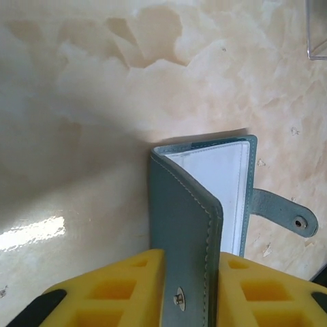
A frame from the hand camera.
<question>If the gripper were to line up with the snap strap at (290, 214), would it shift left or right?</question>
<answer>right</answer>
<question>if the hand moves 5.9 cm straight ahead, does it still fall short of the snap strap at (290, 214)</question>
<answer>yep</answer>
